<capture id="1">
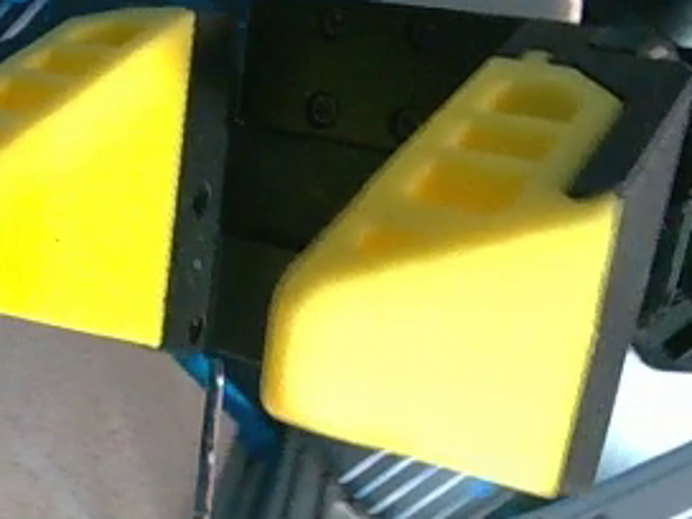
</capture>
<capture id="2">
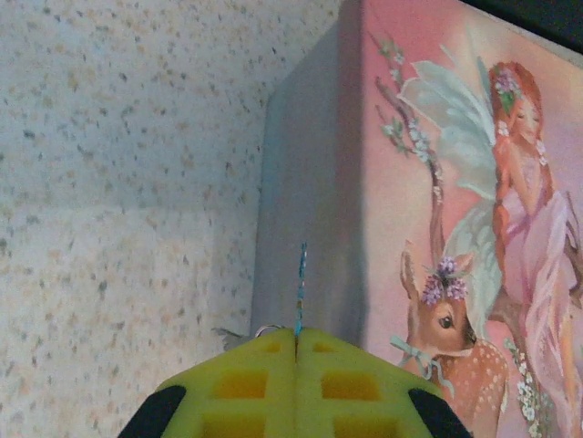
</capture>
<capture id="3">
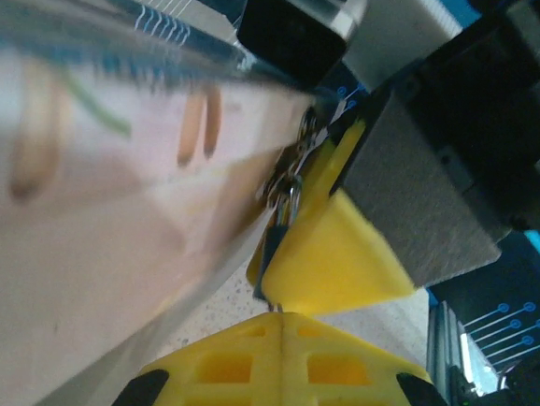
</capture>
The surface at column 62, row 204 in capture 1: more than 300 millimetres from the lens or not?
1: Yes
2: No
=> 2
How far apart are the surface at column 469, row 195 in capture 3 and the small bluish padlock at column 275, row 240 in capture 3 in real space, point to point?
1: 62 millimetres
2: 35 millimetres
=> 1
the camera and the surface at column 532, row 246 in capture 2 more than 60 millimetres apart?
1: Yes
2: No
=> 1
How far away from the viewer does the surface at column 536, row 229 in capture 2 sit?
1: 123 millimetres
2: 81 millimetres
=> 1
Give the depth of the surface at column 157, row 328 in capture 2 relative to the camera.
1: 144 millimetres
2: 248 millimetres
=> 1
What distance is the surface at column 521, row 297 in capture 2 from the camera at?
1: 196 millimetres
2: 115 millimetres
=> 2
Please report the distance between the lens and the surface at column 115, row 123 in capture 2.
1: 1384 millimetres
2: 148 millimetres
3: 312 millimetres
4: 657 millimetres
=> 2
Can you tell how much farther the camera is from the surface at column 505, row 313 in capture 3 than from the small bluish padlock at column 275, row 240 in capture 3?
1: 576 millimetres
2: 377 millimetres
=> 1
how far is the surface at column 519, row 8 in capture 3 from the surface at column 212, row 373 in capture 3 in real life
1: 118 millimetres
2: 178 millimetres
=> 1
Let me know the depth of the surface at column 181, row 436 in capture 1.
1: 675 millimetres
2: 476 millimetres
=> 1
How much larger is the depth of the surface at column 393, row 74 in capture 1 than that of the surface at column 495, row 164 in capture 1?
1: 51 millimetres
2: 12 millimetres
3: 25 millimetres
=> 1
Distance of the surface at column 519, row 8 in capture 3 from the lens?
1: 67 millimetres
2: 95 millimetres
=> 2
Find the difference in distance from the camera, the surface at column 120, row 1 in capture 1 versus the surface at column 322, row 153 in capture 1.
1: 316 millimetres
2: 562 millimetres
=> 2
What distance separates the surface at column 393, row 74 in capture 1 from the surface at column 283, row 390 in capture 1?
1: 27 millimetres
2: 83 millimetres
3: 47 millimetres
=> 2
